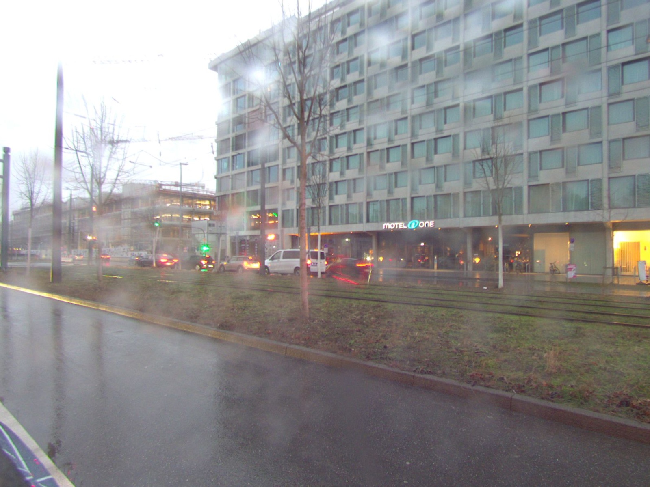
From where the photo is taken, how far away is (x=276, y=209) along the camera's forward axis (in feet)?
195

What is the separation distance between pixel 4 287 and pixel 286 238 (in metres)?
41.0

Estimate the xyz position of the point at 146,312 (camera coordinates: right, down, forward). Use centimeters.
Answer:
(-381, 143, 874)

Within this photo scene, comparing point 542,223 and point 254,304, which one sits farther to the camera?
point 542,223

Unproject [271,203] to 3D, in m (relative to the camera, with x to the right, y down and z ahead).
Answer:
(-7.98, -5.72, 60.44)

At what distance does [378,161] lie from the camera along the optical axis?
45005 mm

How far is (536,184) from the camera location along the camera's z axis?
1342 inches

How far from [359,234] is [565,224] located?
22.4 m

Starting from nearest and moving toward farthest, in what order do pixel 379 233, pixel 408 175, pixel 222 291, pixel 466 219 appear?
pixel 222 291
pixel 466 219
pixel 408 175
pixel 379 233

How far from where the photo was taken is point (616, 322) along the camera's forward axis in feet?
24.3

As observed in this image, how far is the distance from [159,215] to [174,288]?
2266 cm

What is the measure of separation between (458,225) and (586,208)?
10450mm

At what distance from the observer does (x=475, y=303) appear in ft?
33.8

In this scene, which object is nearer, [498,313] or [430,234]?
[498,313]

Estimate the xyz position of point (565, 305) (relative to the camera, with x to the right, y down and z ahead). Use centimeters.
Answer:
(597, 150, 994)

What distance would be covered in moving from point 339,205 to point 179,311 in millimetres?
40537

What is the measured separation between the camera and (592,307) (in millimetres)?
9613

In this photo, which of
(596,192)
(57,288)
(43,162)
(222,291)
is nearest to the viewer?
(222,291)

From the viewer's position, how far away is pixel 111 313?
9.49 metres

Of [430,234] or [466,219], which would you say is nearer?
[466,219]

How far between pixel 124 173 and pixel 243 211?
50.4 m

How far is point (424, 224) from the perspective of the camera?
40839 millimetres

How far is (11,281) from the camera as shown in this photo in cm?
1975
